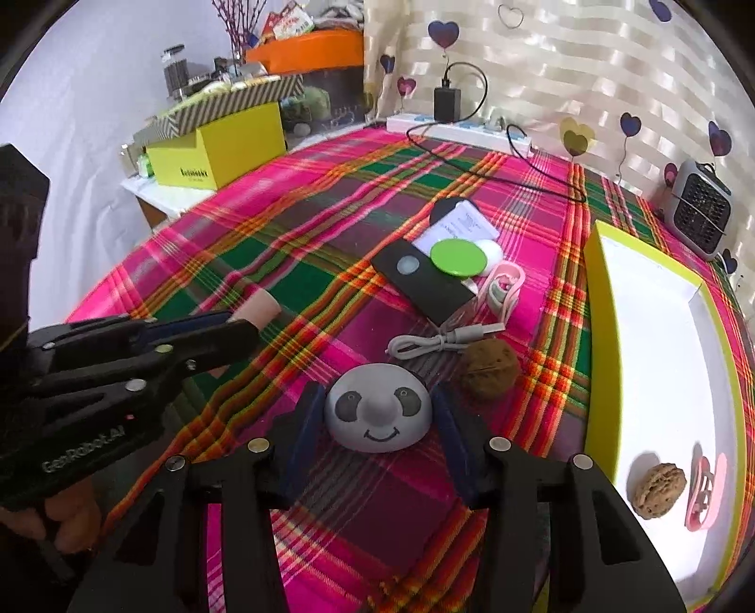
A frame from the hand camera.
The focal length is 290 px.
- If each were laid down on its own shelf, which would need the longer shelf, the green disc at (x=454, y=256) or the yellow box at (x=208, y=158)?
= the yellow box
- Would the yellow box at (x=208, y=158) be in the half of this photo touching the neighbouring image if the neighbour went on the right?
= no
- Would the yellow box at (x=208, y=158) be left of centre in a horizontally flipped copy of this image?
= no
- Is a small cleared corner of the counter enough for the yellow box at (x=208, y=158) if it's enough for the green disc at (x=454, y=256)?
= no
